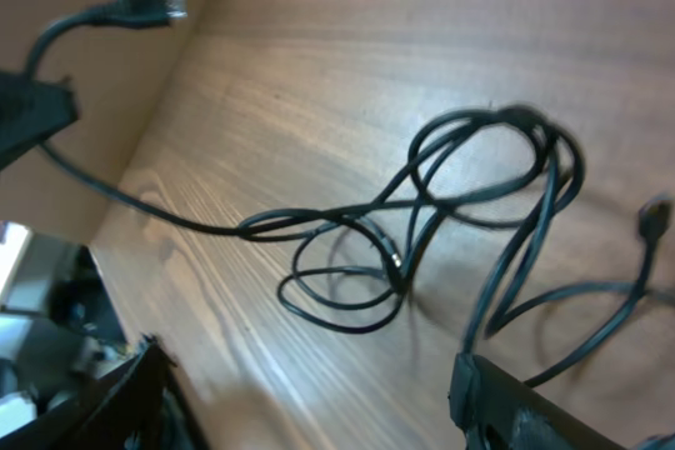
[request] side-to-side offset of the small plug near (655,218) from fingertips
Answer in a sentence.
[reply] The arm's lateral step to align the jaws with the small plug near (655,218) is 211 mm right.
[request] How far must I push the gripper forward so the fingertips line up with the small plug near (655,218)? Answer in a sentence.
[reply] In the gripper's forward direction, the gap from the tips to the small plug near (655,218) measures 157 mm.
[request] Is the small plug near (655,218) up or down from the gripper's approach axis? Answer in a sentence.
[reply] For pointing at the small plug near (655,218), the required vertical shift in gripper coordinates is down.
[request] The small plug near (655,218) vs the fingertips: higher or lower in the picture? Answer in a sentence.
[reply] In the picture, the small plug near (655,218) appears higher than the fingertips.
